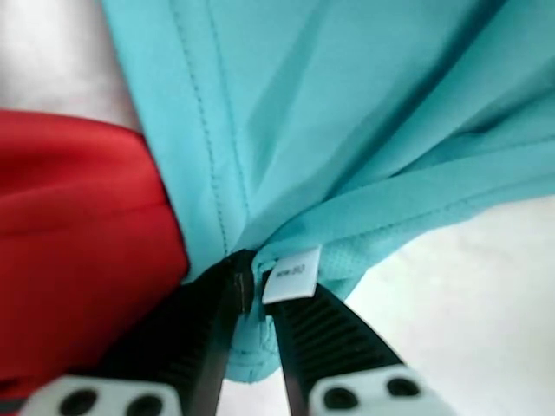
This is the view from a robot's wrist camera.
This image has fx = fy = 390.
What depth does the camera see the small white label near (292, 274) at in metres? About 0.112 m.
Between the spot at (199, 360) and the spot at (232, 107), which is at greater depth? The farther one is the spot at (232, 107).
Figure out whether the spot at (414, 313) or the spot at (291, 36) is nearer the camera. The spot at (291, 36) is nearer the lens.
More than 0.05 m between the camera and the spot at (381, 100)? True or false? True
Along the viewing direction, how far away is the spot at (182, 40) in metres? Estimated at 0.104 m.
